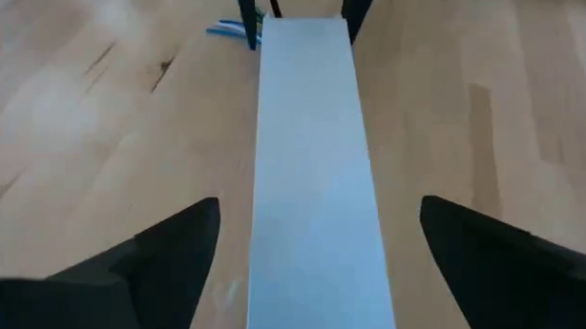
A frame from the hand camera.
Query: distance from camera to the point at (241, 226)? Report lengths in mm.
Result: 173
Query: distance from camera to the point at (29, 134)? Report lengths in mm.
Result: 200
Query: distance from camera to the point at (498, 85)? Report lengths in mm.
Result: 231
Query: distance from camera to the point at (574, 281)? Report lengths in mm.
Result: 55
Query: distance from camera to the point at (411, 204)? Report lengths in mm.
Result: 181
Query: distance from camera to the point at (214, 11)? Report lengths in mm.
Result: 269
